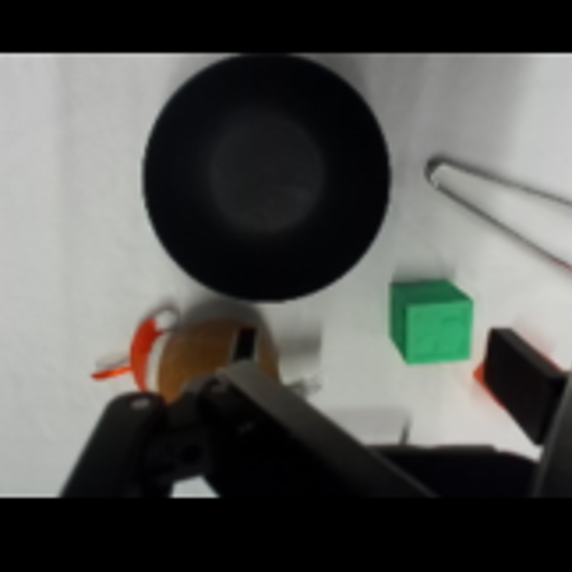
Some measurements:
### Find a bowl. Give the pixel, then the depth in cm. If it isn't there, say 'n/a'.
266,178, 35.5 cm

